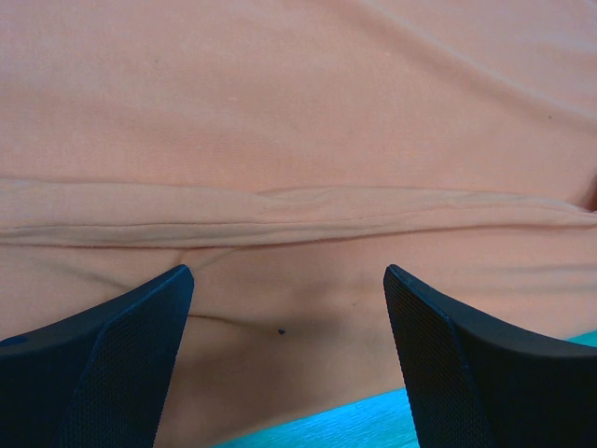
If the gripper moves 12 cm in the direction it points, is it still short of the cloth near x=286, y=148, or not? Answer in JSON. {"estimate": false}
